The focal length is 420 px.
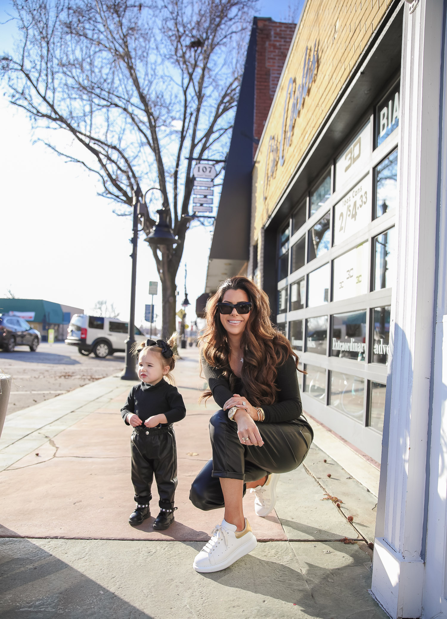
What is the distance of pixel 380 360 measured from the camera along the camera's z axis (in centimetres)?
344

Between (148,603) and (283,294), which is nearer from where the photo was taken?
(148,603)

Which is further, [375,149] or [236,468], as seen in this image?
[375,149]

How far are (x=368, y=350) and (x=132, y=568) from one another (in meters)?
2.48

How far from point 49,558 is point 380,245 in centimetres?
318

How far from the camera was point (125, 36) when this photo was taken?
13352mm

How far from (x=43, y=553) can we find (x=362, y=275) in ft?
10.5

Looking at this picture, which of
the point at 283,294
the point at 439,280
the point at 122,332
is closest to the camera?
the point at 439,280

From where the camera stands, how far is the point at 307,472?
3.49 meters

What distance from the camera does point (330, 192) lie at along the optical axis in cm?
491

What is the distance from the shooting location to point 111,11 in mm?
12750

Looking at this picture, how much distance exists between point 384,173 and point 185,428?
136 inches

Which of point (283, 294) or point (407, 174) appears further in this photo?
point (283, 294)

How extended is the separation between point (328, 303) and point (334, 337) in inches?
15.7

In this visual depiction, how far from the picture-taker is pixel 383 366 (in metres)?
3.30

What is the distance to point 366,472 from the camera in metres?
3.34

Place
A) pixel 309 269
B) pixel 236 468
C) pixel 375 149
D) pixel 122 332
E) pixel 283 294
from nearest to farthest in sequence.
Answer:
pixel 236 468, pixel 375 149, pixel 309 269, pixel 283 294, pixel 122 332

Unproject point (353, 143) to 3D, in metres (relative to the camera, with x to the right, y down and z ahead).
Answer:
(1.32, -1.68, 4.28)

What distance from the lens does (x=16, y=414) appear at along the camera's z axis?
18.2 ft

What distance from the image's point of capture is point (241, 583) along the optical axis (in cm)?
193

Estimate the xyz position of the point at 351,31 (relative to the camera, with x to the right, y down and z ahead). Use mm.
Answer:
(1068, -2314, 3533)

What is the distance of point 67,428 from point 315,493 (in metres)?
3.06

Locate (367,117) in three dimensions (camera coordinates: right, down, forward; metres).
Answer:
(1.34, -1.78, 3.94)
